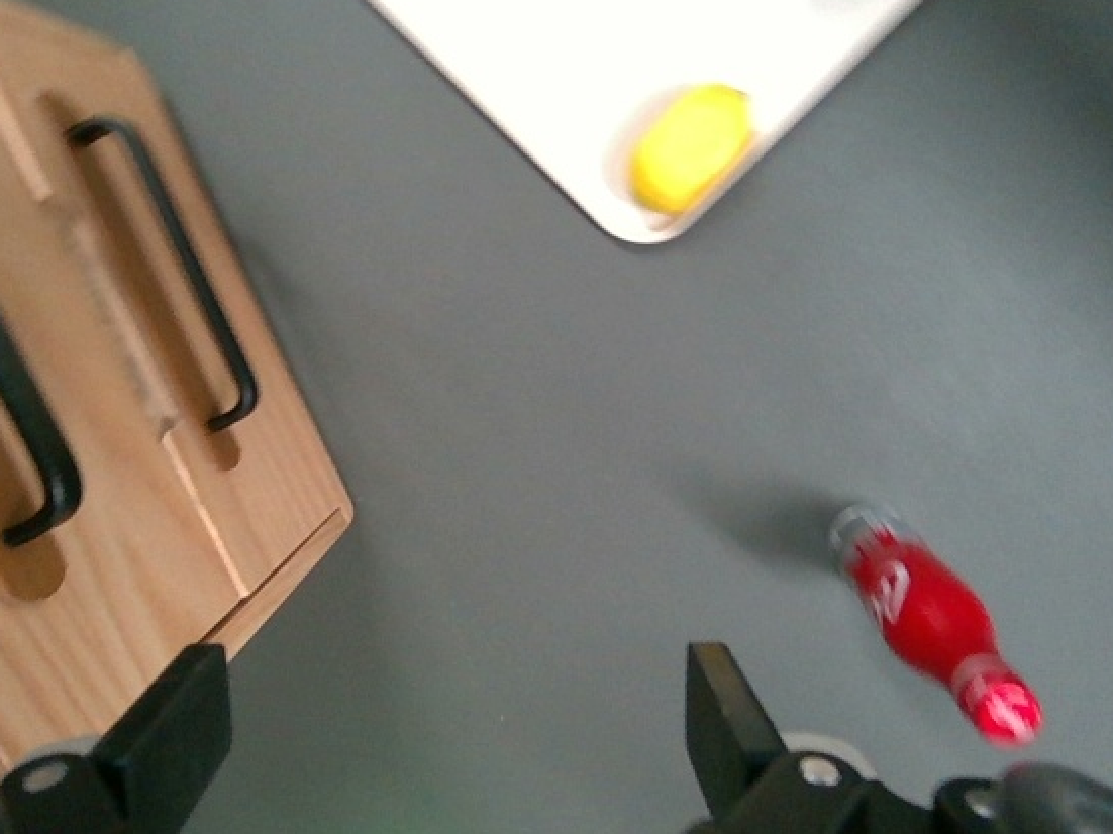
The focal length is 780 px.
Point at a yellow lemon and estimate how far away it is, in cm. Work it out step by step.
Position in the image: (697, 138)
Opposite edges: (638, 198), (743, 93)
Span in the image = √((743 − 638)² + (198 − 93)²) = 148 px
True span ≈ 8.1 cm
Depth = focal length × true span ÷ span in the image = 780 × 8.1 ÷ 148 = 42.7 cm
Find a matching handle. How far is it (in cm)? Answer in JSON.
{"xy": [7, 368], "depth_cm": 26.6}
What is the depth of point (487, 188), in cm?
49.7
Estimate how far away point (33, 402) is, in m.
0.271
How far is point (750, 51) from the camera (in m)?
0.459
